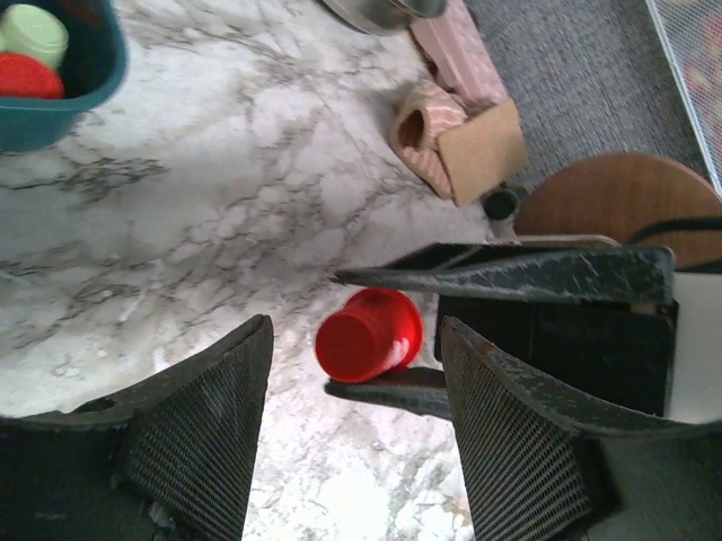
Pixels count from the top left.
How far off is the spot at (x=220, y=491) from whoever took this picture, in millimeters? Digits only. 94
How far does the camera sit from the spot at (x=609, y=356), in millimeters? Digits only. 176
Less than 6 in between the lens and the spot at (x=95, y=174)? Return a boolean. False
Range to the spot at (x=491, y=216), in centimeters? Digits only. 65.1
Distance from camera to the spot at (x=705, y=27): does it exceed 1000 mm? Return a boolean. False
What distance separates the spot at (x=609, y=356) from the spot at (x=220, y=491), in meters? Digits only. 0.154
